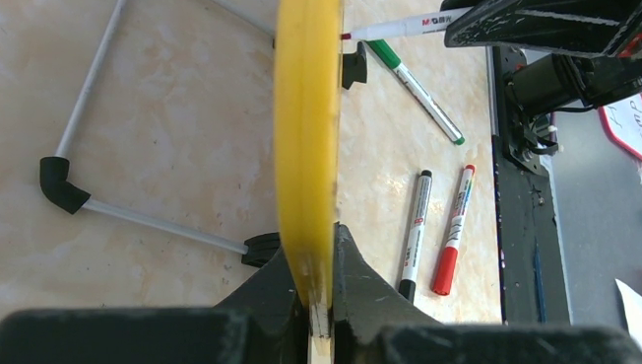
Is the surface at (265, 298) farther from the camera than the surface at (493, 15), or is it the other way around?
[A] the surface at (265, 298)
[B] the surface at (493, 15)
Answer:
B
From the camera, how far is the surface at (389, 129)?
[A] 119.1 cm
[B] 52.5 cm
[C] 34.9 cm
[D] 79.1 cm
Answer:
C
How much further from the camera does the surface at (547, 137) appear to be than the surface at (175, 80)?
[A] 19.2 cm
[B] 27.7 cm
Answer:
B
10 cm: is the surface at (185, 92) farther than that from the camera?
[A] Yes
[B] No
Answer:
A
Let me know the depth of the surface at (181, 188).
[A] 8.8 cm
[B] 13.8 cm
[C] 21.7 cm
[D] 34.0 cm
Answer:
C
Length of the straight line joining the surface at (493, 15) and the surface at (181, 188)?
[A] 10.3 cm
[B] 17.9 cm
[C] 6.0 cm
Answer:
B
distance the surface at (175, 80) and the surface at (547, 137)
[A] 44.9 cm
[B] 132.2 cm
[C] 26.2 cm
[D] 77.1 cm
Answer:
A
